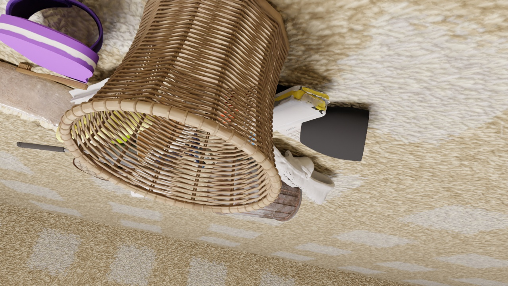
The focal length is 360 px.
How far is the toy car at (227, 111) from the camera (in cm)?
61.7
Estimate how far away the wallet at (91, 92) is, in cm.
62.2
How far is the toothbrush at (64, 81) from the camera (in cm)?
60.5
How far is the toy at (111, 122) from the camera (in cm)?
64.4
